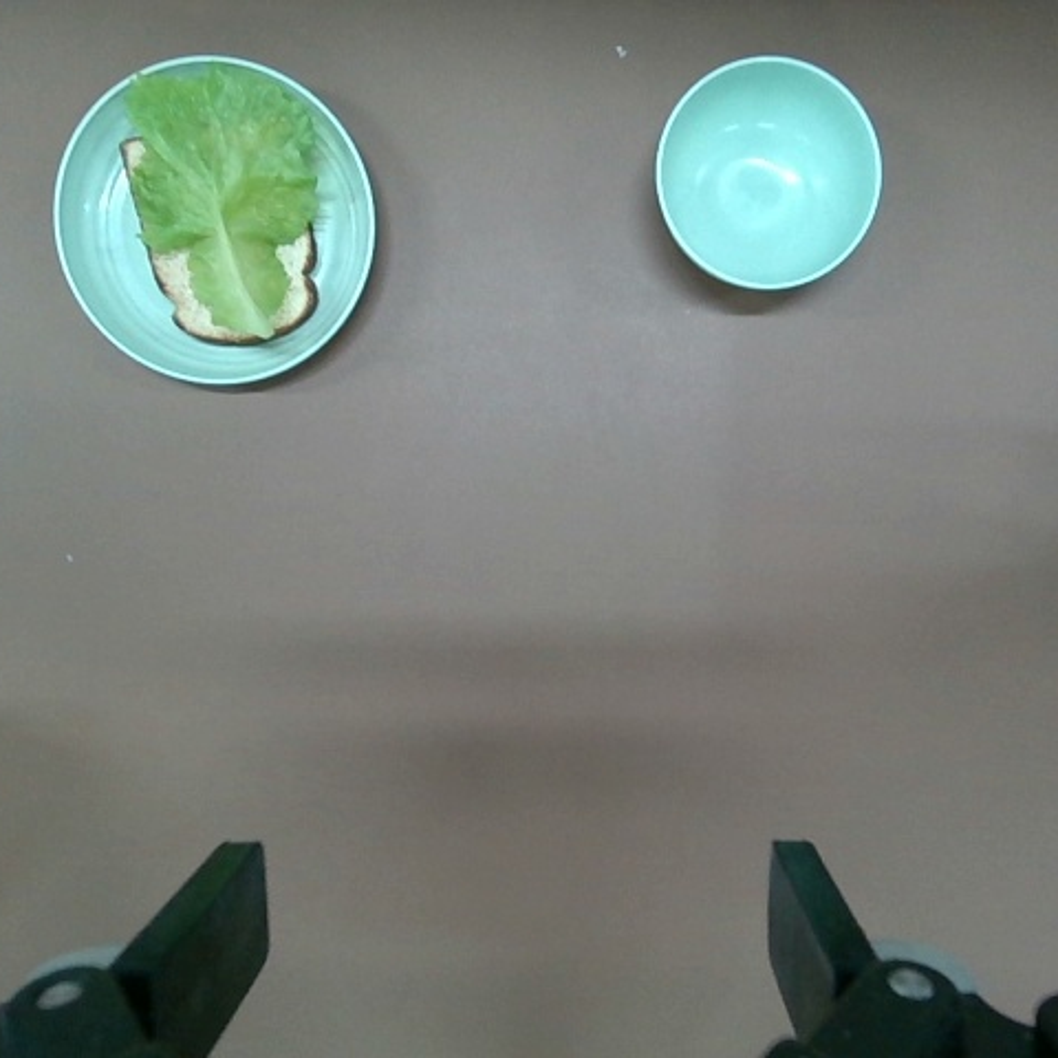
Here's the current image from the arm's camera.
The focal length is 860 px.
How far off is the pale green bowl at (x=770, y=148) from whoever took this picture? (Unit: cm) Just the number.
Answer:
54
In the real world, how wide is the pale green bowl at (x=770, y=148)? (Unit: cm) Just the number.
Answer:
14
